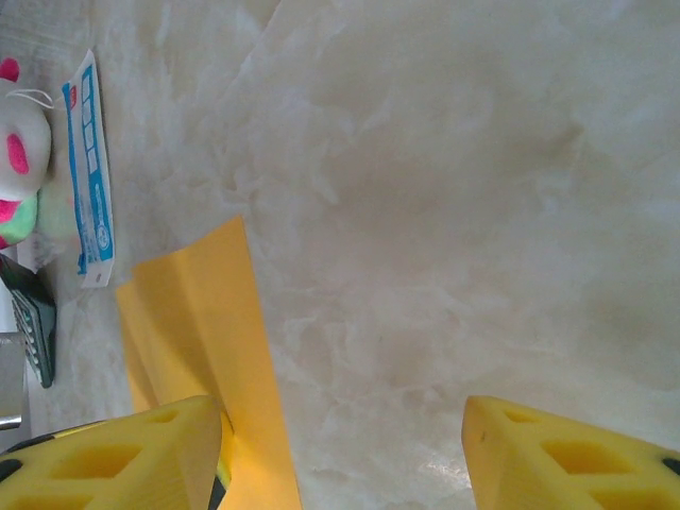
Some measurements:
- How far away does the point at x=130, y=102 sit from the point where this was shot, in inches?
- 11.6 in
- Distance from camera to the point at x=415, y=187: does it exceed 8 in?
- No
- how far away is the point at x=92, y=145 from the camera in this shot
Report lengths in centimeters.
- 33.6 cm
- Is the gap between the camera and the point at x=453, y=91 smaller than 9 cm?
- No
